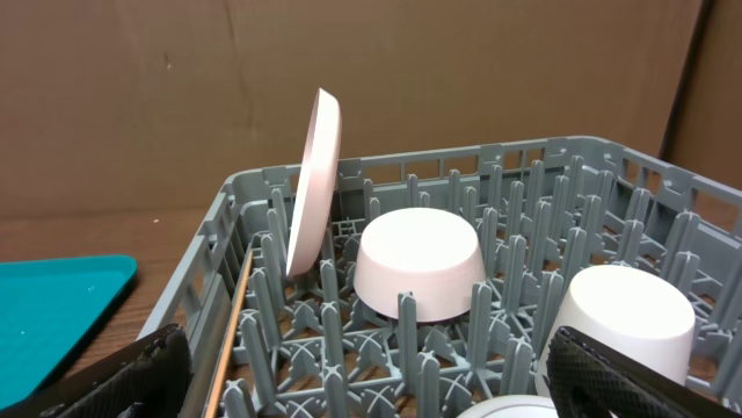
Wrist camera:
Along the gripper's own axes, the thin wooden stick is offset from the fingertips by 115 mm to the left, 166 mm down and 144 mm forward.
